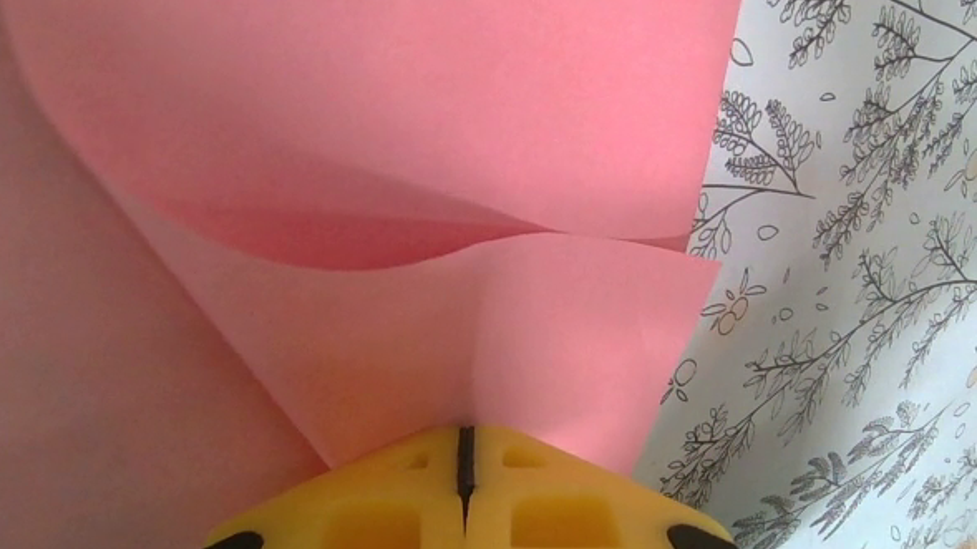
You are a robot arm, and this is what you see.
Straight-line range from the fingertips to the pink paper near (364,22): 62 millimetres.
